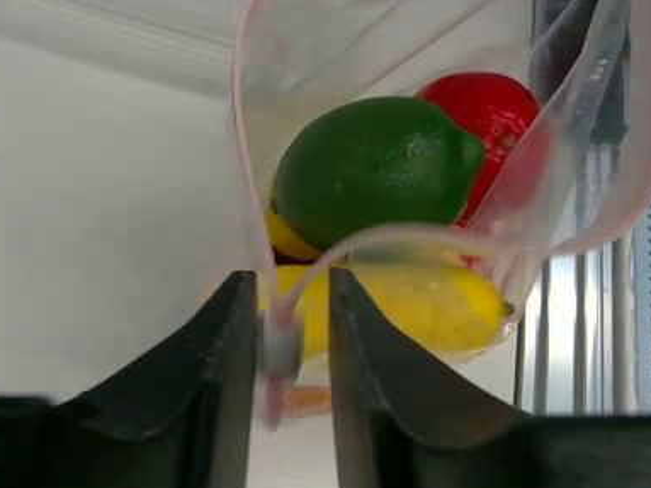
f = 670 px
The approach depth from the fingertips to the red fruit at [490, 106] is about 16.2 cm.
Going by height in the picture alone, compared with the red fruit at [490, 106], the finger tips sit lower.
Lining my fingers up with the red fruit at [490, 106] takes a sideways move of 9.6 cm to the right.
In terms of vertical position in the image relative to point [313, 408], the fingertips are further up.
